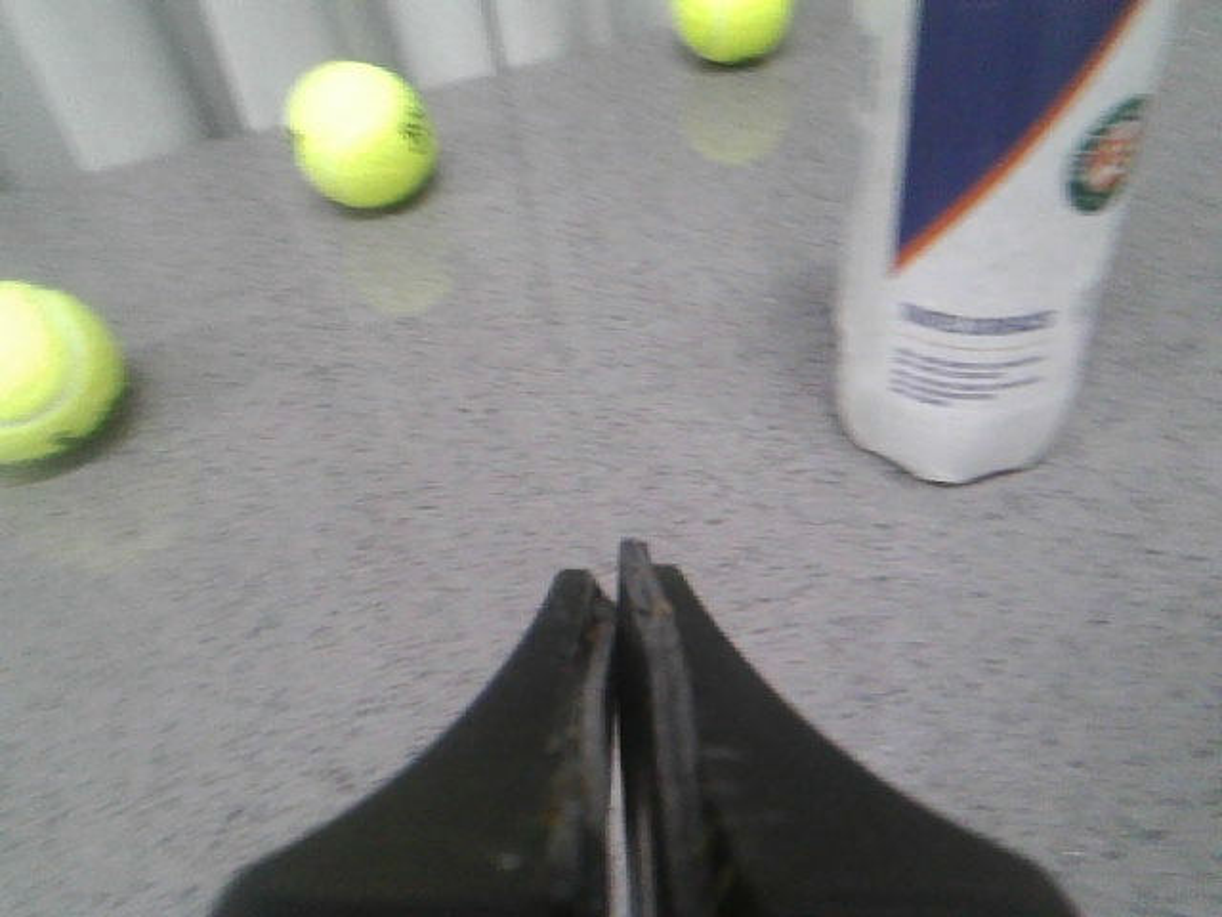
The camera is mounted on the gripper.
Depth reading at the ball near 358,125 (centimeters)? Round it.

Relative to the camera, the ball near 358,125 sits at a depth of 45 centimeters.

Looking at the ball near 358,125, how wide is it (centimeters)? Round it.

The real width of the ball near 358,125 is roughly 7 centimeters.

